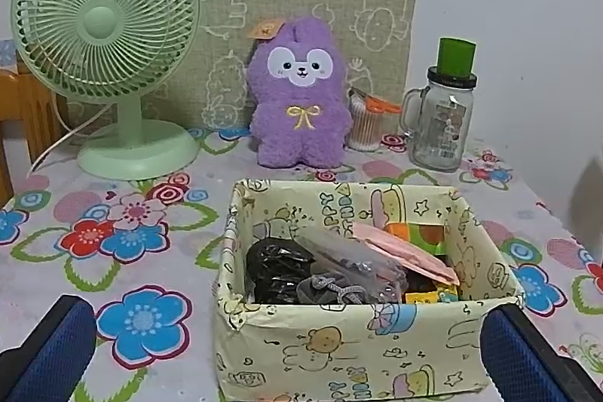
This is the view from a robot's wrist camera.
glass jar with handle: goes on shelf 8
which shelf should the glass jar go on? shelf 8
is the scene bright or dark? bright
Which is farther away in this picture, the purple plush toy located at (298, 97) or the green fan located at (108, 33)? purple plush toy
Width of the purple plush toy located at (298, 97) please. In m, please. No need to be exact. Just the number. 0.13
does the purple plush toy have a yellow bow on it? yes, there's a yellow bow on its front.
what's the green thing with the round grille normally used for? it's a fan, used to blow air and keep people cool.
